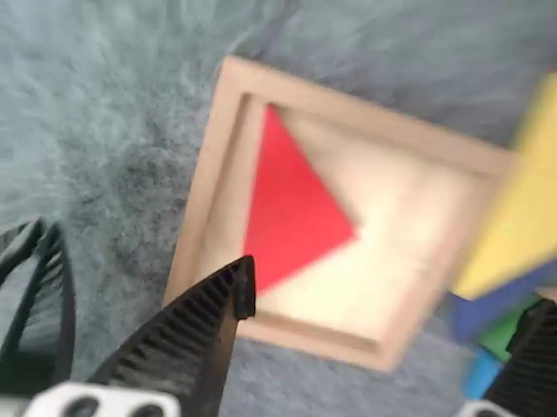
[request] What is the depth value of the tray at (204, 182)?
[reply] 16 centimeters from the camera.
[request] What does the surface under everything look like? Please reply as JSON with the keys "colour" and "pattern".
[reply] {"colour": "grey", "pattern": "mottled"}
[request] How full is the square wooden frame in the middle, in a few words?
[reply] Only partly filled
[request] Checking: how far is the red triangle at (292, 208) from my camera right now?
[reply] Looks like 17 centimeters.
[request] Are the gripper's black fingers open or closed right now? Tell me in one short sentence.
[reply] The gripper is open.
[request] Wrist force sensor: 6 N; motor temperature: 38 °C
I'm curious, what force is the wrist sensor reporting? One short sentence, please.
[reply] The wrist force sensor reads 6 N.
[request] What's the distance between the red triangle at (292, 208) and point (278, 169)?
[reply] Close to 2 centimeters.
